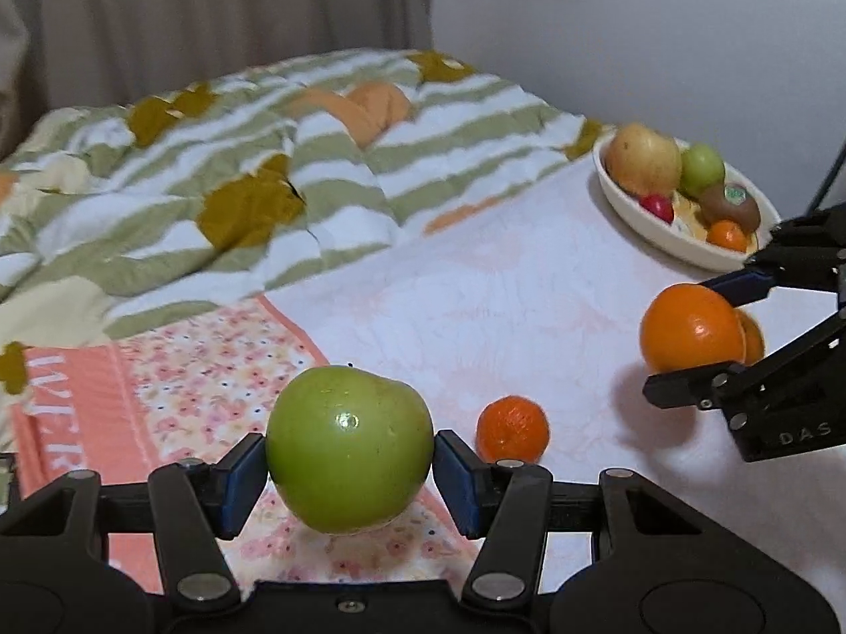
If the orange at 690,327 and the green apple at 348,438 were swept leftward together in the camera's view, which of the green apple at 348,438 or the orange at 690,327 would be at the back, liable to be bumped from behind?

the orange

Suppose the orange at 690,327 and the green fruit at 701,164 traded spots. Would the orange at 690,327 then be farther from the camera than the green fruit at 701,164?

yes

In a mirrored copy of this image, which would be further right, the green apple at 348,438 or the orange at 690,327?

the green apple

A robot reported the green apple at 348,438 as the more distant object compared with the green fruit at 701,164. Was that report accurate?

no

